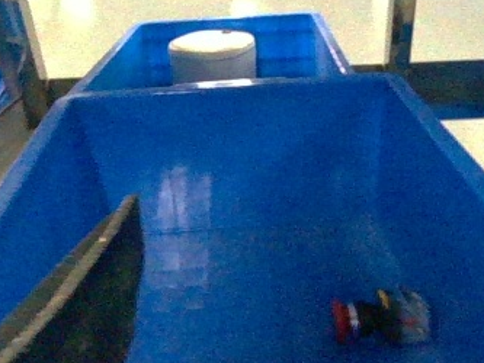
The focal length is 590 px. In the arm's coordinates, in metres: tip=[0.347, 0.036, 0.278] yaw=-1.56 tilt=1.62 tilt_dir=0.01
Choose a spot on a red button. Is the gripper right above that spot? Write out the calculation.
Red button: pixel (381, 317)
Where the gripper would land: below the picture
Offset right in the picture ≈ 0.076 m
Offset up in the picture ≈ 0.278 m
Picture right, in the arm's axes = (cos(yaw), sin(yaw)) = (cos(-1.56), sin(-1.56)) = (0.011, -1.000)
Picture up, in the arm's axes = (-sin(yaw), cos(yaw)) = (1.000, 0.011)
Move = offset right × picture right + offset up × picture up = 0.076 × (0.011, -1.000) + 0.278 × (1.000, 0.011) = (0.279, -0.073) m
New position = tip + move = (0.347, 0.036) + (0.279, -0.073) = (0.626, -0.037) m
Length of the move = √(0.279² + (-0.073)²) = 0.288 m
Lined up (within 0.02 m)? 0.288 ≥ 0.02, so no
